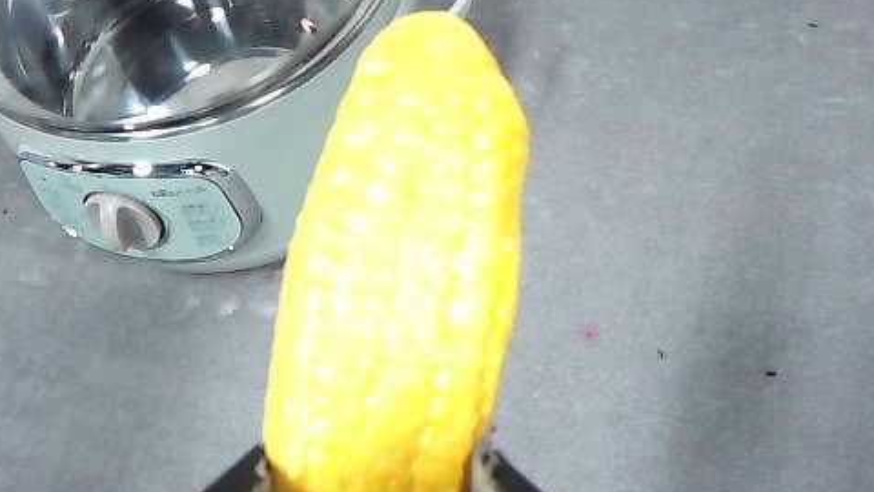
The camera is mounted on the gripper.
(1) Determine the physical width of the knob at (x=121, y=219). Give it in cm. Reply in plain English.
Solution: Something like 4.0 centimetres.
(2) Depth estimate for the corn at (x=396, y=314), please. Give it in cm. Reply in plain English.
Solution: Approximately 11.5 centimetres.
